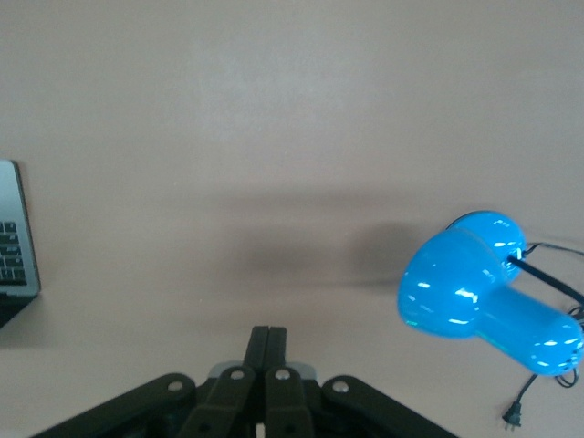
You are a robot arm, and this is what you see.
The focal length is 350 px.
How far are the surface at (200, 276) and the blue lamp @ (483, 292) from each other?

0.400 m

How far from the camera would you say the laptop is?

0.526 m

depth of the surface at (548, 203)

0.536 m

